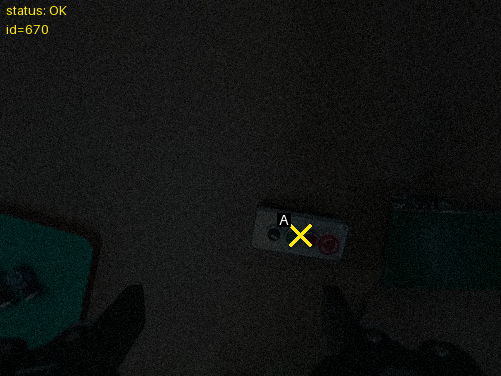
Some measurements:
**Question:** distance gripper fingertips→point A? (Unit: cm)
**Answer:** 41.3 centimeters.

